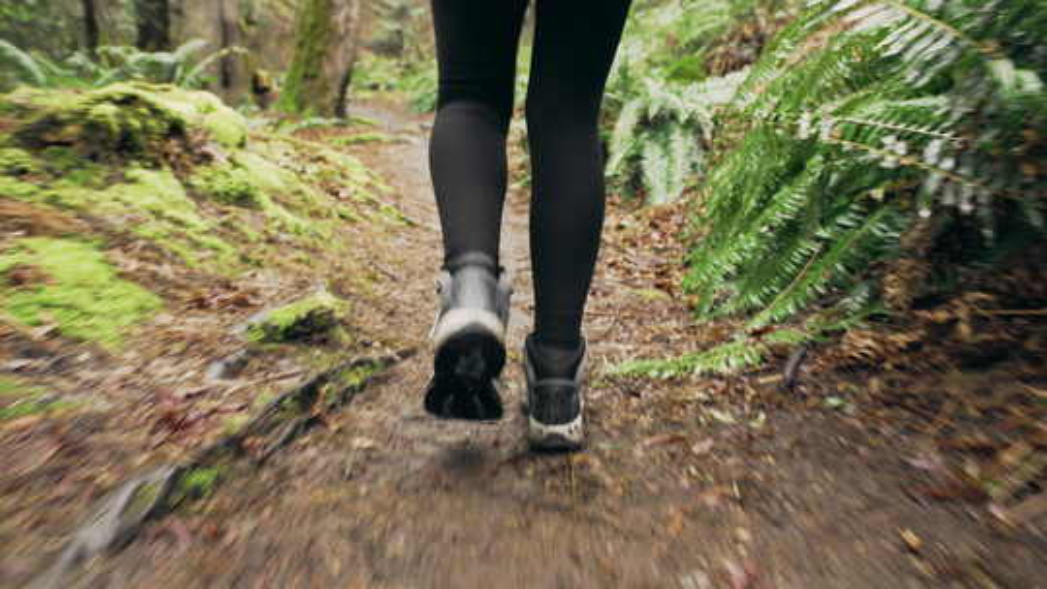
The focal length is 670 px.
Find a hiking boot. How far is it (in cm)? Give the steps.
Pixel: (470, 340)
Opposite edges: (462, 417), (477, 254)
Apparent span = √((477 − 462)² + (417 − 254)²) = 164 px
Real span ≈ 21.9 cm
Depth = focal length × real span ÷ apparent span = 670 × 21.9 ÷ 164 = 89.5 cm
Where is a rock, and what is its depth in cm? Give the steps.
Pixel: (301, 320)
Opposite edges: (247, 332), (346, 309)
Apparent span = √((346 − 247)² + (332 − 309)²) = 102 px
Real span ≈ 19.2 cm
Depth = focal length × real span ÷ apparent span = 670 × 19.2 ÷ 102 = 126.1 cm
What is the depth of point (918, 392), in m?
1.011
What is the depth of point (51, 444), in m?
0.838
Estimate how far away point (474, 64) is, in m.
0.960
